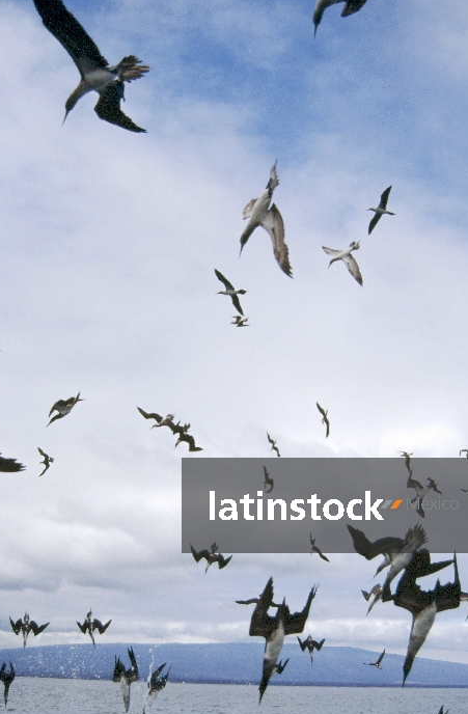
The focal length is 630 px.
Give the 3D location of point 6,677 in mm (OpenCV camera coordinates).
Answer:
(-7796, 10993, 21602)

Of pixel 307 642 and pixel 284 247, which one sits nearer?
pixel 284 247

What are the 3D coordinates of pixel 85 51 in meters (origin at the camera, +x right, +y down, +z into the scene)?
(-2.16, -4.45, 9.24)

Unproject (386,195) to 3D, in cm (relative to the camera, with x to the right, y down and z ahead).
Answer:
(330, -349, 1358)

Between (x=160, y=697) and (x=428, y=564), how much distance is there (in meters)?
73.0

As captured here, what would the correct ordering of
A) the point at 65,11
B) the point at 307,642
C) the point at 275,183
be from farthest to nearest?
the point at 307,642 → the point at 275,183 → the point at 65,11

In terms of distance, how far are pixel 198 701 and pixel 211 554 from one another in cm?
6238

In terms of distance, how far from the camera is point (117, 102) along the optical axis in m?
9.26

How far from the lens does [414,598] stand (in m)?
9.98

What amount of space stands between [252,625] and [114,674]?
414 inches

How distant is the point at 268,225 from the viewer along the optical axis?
35.4ft

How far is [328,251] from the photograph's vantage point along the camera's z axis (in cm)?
1522

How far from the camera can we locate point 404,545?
9.67m

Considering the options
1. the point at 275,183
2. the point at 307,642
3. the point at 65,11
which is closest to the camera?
the point at 65,11

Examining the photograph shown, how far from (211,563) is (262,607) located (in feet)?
27.6

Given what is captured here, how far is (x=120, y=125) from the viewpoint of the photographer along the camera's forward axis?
9.43 meters

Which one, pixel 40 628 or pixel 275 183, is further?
pixel 40 628

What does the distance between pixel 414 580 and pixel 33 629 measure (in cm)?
1754

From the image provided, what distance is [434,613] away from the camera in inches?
390

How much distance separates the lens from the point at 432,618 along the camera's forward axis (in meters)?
9.83

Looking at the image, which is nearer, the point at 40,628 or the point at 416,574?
the point at 416,574

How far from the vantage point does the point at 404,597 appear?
10006mm

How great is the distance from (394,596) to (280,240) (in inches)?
243
